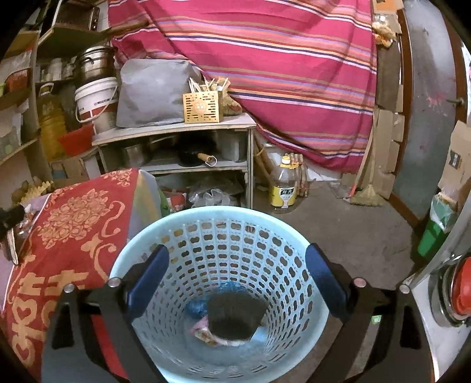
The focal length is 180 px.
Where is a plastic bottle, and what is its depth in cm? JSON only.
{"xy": [283, 188], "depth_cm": 98.6}
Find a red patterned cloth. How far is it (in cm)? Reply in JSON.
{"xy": [84, 206], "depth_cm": 31.1}
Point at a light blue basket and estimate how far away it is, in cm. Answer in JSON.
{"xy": [215, 245], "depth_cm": 30.4}
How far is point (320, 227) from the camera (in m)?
0.95
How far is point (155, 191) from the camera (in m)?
0.54
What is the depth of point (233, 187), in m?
1.02
